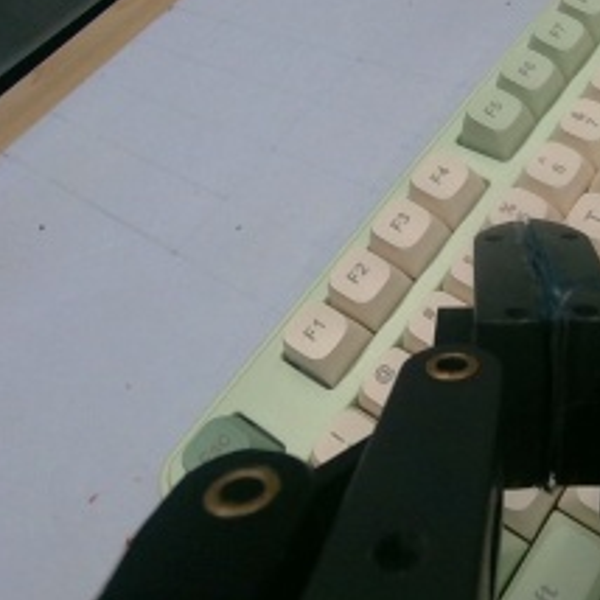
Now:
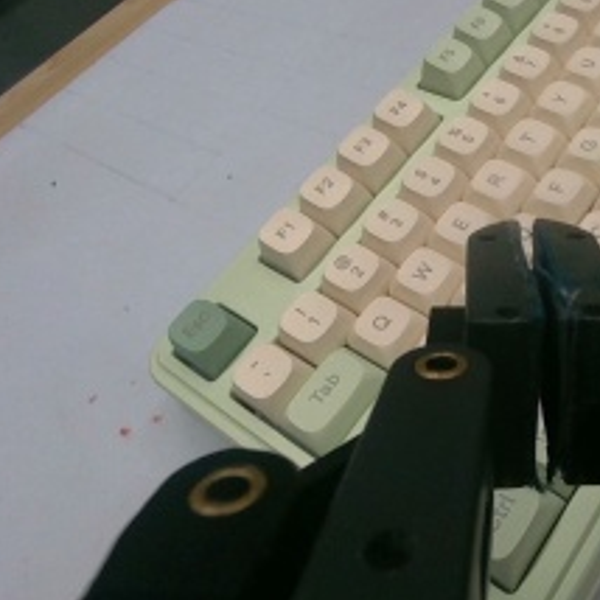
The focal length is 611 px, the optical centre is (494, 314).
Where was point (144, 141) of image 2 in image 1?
[141, 179]
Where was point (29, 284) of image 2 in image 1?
[18, 350]
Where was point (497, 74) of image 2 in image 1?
[552, 133]
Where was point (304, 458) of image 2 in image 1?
out of view
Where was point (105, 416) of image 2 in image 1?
[107, 520]
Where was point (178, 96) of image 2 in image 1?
[177, 126]
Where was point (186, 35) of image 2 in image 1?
[184, 52]
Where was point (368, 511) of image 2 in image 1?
on the gripper
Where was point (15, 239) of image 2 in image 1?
[1, 293]
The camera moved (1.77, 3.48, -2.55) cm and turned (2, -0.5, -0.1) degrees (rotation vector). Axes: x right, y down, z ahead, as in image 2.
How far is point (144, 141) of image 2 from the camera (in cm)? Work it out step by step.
In image 1: (141, 179)
Lens distortion: small
Corrected for the turn = (141, 179) rotated by (-2, 0.5, 0.1) degrees = (151, 201)
Parallax in y = 201 - 141 = 60 px
Pixels from centre = 201 - 314 = -113 px
Depth = (focal length × move down - pixels from centre × move ahead) / parallax = (611 × 3.48 - (-113) × (-2.55)) / 60 = (2126.28 - 288.15) / 60 = 1838.13 / 60 = 30.6 cm
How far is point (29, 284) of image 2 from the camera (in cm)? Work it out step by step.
In image 1: (18, 350)
Lens distortion: too large to triangulate
Estimated depth ≈ 26.2 cm
